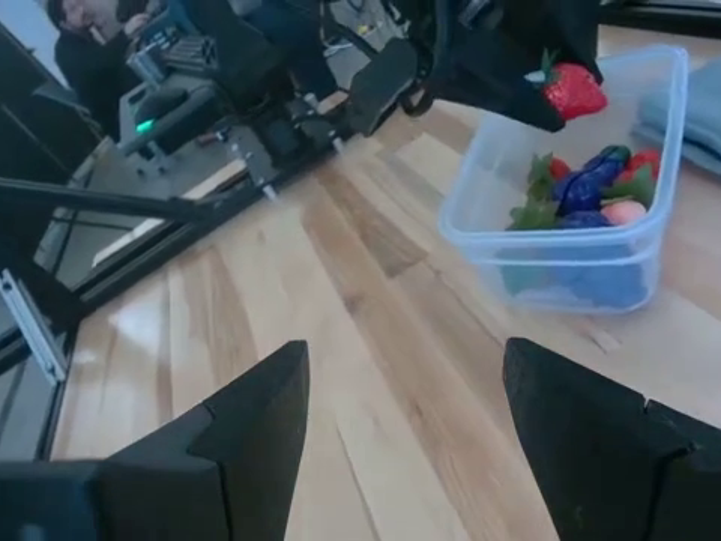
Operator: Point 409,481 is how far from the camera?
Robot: Around 0.281 m
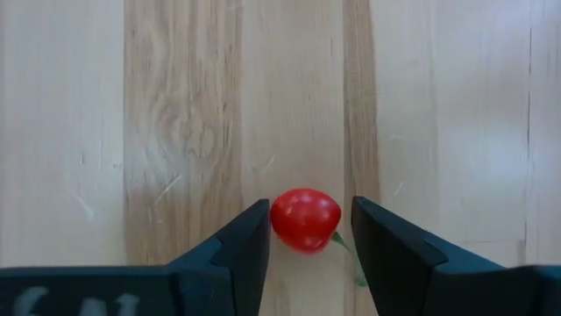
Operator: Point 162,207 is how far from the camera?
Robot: Around 0.114 m
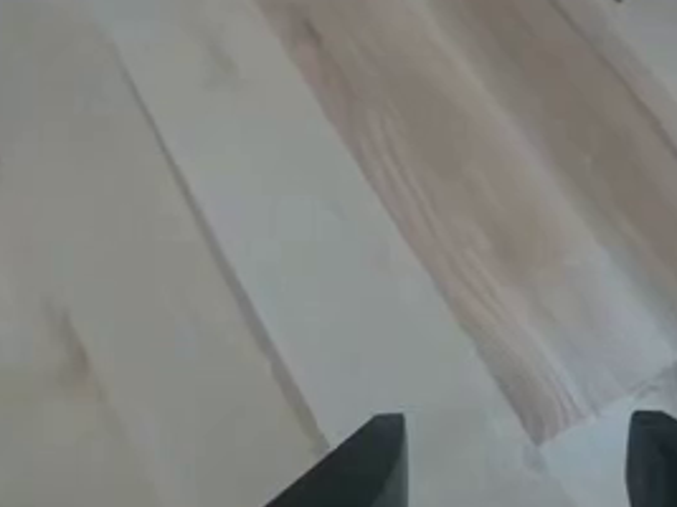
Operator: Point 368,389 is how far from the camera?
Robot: Around 0.208 m
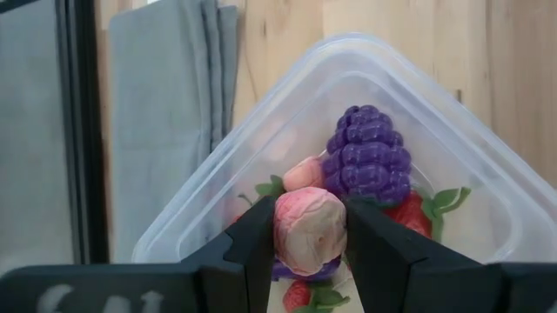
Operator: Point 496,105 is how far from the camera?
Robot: Around 0.162 m
